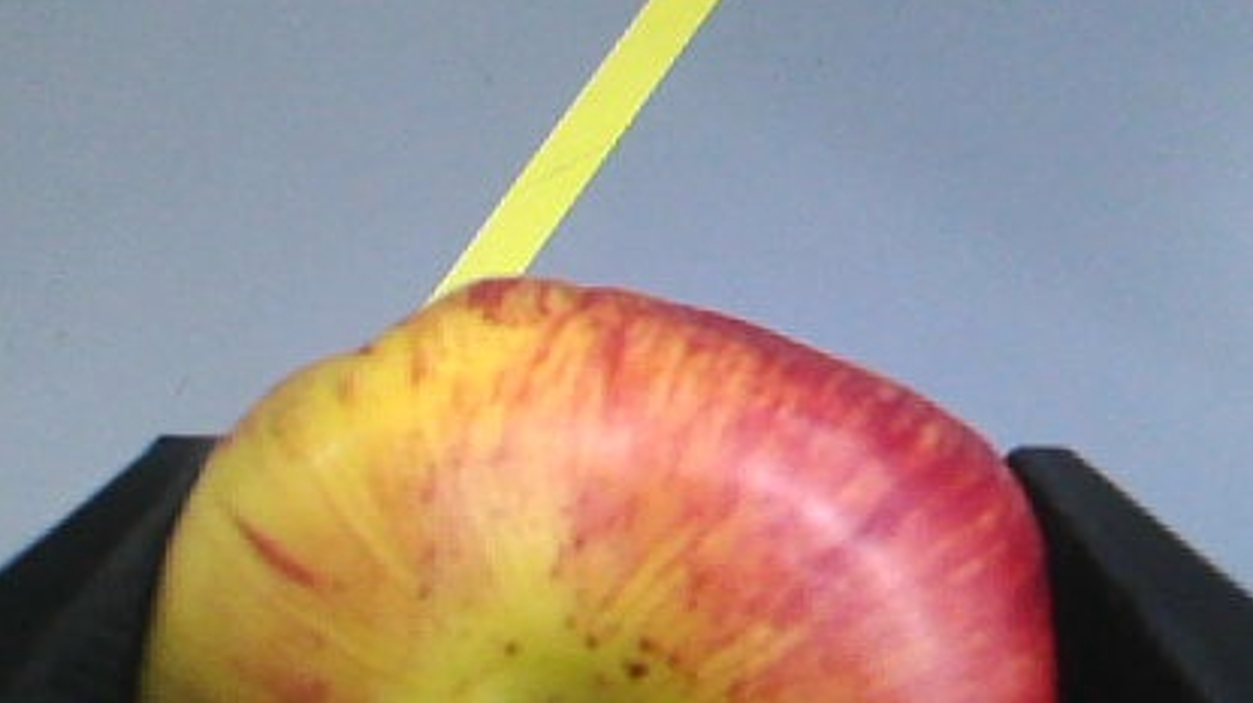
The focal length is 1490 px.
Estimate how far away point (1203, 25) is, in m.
1.28
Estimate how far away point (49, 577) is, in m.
0.10
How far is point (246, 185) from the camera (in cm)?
132.8
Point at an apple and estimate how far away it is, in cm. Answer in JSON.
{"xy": [596, 620], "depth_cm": 9.4}
